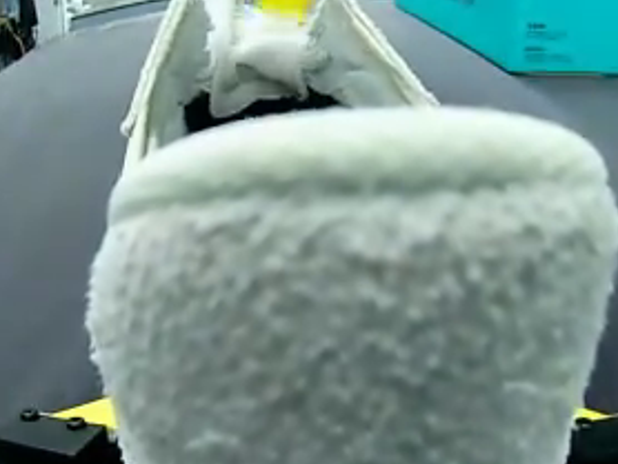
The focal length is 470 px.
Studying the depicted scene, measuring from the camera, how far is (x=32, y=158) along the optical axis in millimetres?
307

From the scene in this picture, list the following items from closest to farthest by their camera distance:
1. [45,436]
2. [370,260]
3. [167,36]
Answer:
[370,260] → [45,436] → [167,36]

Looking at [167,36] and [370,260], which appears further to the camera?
[167,36]

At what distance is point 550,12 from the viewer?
344 millimetres

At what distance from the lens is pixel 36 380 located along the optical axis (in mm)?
147

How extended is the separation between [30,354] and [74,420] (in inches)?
4.20

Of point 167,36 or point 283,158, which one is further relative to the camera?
point 167,36

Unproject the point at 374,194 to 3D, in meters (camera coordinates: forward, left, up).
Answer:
(0.046, -0.007, 0.004)

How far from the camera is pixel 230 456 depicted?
4.9 cm

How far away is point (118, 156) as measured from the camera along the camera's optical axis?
29.1 cm

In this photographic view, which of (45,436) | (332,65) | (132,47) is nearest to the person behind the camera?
(45,436)

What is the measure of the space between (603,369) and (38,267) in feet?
0.802

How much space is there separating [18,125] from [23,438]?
1.333 feet

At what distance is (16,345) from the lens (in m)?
0.161

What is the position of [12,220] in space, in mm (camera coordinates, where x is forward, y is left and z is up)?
(238, 177, 6)

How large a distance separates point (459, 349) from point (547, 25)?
0.414 m

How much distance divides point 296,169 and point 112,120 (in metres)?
0.349

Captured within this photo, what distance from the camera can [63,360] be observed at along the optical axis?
155 mm

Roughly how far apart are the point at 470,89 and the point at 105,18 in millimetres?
1094

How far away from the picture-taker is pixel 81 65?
0.534 meters

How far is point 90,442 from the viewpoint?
69 mm

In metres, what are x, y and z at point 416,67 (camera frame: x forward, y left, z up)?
(0.396, -0.096, 0.149)

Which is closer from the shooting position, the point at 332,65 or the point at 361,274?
the point at 361,274
